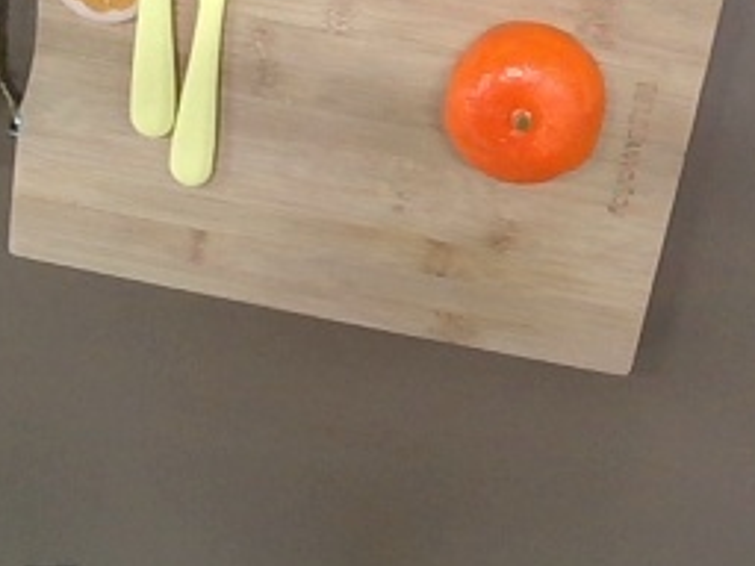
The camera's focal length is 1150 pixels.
The real-world width of the orange at (523, 119) is close to 6.9 cm.
Of the orange at (523, 119) and the cutting board at (346, 213), the camera is closer to the orange.
